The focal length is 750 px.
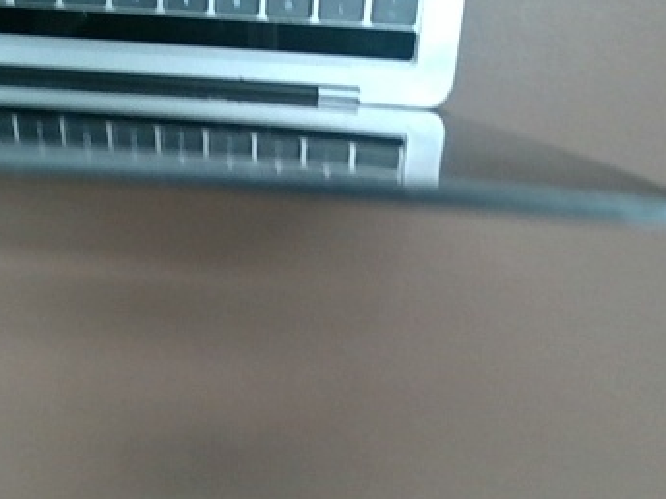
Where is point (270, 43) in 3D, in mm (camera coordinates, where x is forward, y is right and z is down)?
(277, -23, -75)

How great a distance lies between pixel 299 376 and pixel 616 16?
0.182 metres

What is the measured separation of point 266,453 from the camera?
317mm

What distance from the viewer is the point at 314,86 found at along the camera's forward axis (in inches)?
11.00

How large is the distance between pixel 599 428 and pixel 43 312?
0.775ft

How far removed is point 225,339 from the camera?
12.05 inches

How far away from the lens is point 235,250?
299 millimetres

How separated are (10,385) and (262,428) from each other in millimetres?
110

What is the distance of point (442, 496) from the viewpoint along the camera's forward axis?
1.055 ft

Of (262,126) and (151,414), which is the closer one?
(262,126)

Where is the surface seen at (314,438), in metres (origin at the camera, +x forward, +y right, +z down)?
(0.315, -0.008, 0.080)

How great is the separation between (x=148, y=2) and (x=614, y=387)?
0.238 meters

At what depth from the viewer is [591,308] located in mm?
306

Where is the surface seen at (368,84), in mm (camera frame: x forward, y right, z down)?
(279, 12, -60)

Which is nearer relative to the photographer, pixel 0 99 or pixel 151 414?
pixel 0 99

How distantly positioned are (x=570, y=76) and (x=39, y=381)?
0.245 meters

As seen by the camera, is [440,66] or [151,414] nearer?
[440,66]

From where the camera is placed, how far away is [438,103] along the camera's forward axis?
0.945 feet

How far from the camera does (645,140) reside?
0.293 meters

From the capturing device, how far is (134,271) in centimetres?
30.0

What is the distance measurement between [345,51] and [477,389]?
5.72 inches
